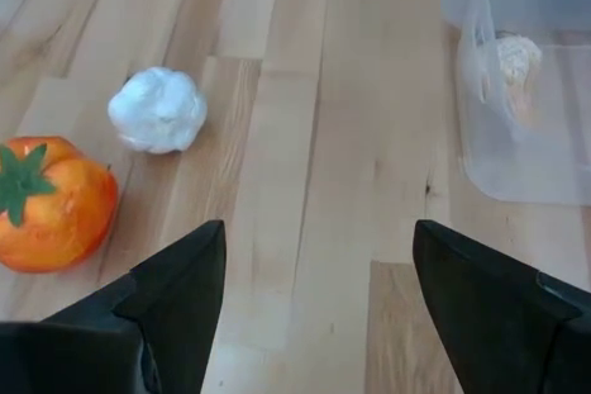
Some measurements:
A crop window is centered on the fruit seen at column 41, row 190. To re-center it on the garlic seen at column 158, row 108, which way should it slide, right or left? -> right
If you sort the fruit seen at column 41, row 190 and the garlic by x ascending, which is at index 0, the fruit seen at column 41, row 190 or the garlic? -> the fruit
